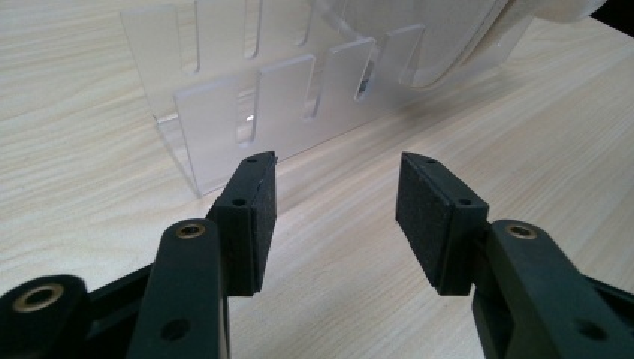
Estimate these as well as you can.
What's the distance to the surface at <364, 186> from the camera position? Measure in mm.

193

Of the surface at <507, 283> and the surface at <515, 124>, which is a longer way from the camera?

surface at <515, 124>

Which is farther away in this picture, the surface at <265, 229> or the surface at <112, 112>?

surface at <112, 112>

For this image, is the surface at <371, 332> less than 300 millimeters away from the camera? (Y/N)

Y

